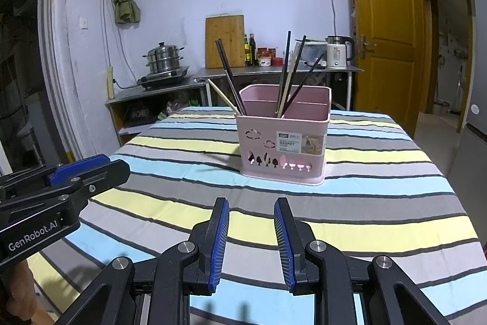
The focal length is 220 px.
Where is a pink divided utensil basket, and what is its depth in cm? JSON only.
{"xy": [283, 149], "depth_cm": 33.6}
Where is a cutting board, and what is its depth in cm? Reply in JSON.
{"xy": [226, 28], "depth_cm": 154.9}
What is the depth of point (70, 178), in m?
0.104
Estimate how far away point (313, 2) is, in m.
1.510
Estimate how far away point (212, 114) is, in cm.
70.4
